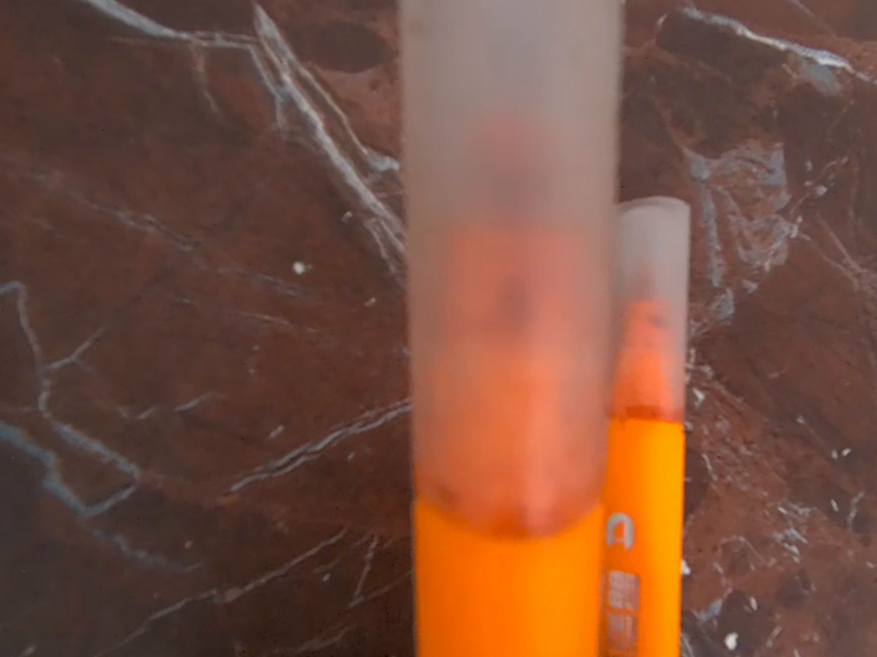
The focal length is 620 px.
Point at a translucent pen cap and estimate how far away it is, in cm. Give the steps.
Location: (645, 258)
Edge pixels: (648, 417), (654, 197)
Span in the image = √((654 − 648)² + (417 − 197)²) = 220 px
True span ≈ 3.9 cm
Distance = focal length × true span ÷ span in the image = 620 × 3.9 ÷ 220 = 11.0 cm
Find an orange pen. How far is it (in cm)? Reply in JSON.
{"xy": [645, 450], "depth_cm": 10.0}
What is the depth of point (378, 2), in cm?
11.3
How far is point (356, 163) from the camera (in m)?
0.107
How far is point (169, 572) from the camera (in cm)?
9.1
